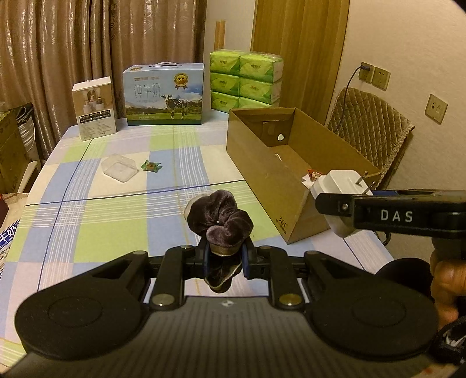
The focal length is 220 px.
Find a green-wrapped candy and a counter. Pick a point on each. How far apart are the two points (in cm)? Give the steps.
Green-wrapped candy: at (151, 166), depth ≈ 52.7 cm
Counter: at (116, 209), depth ≈ 41.7 cm
Gap across the image ≈ 10.8 cm
Depth gap = 52.7 - 41.7 = 11.0 cm
Total distance = √(gap across the image² + depth gap²) = √(10.8² + 11.0²) = 15.4 cm
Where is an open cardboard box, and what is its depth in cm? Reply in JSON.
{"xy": [271, 174], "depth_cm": 39.5}
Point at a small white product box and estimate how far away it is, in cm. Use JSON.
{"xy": [94, 109], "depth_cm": 57.6}
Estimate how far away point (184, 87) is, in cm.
65.6
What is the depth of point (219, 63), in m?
0.730
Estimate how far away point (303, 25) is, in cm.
71.1
